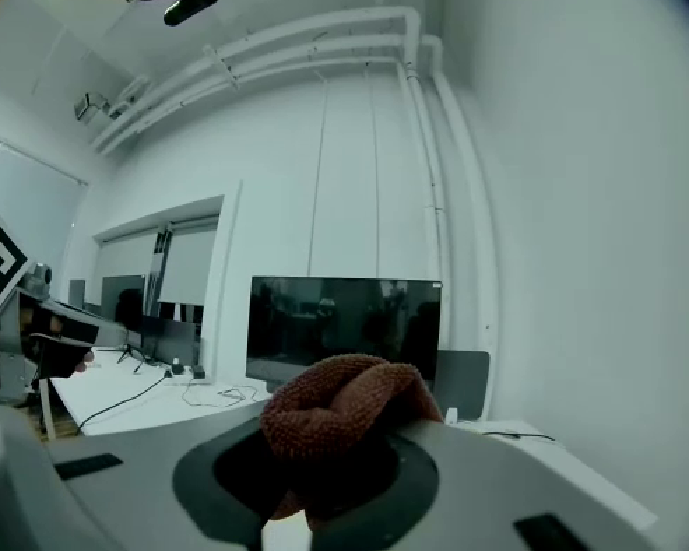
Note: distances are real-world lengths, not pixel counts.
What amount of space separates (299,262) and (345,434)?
3.038 ft

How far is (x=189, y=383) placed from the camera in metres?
0.664

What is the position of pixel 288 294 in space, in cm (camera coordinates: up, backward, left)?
(-6.1, -66.5, 18.1)

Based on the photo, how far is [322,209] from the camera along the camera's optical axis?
1.008m

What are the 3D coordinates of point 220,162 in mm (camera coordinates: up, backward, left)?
(797, -1222, 830)

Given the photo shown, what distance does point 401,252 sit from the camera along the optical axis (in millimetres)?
906

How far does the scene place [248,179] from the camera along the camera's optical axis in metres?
1.134

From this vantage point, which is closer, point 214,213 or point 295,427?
point 295,427

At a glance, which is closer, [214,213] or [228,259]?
[228,259]

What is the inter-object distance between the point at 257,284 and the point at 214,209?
3.043 ft

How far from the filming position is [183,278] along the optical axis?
1.263m

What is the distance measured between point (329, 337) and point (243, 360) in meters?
0.551

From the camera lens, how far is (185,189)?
4.019 feet

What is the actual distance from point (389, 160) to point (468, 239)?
551 millimetres

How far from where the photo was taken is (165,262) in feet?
4.355

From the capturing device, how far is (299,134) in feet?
3.792

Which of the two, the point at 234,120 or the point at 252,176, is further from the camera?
the point at 234,120
